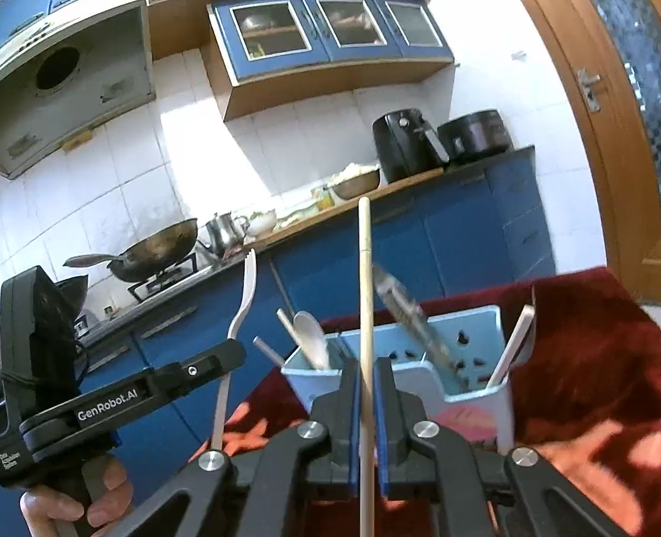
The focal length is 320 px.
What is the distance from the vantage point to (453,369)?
254 millimetres

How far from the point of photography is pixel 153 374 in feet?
0.45

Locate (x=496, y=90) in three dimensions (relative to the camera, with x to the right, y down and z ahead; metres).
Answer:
(0.750, -0.855, 1.196)

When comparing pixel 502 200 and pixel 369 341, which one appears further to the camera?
pixel 502 200

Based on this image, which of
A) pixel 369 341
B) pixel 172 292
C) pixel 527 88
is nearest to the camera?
pixel 369 341

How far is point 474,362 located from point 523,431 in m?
0.09

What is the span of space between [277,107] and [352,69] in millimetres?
361

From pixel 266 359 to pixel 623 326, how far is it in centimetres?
72.2

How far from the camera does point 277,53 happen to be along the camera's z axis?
935 mm

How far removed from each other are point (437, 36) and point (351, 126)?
26.43 inches

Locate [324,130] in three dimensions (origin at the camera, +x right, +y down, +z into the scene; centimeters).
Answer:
(-3.5, -61.6, 135.0)

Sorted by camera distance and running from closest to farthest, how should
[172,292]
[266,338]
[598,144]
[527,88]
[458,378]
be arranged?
[458,378] → [172,292] → [266,338] → [598,144] → [527,88]

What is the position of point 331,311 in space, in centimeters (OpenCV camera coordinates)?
(0.2, 11.2, 82.8)

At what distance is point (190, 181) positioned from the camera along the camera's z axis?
1135 mm

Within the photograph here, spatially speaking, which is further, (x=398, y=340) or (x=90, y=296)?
(x=90, y=296)

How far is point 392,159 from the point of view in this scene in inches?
47.56

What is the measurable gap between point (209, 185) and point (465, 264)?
0.99m

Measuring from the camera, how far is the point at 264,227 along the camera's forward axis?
984mm

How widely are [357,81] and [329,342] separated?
134.0 cm

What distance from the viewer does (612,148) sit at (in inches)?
32.88

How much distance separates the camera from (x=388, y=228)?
0.90 meters

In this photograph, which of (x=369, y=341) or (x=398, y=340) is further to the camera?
(x=398, y=340)

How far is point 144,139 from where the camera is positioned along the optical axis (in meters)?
1.05
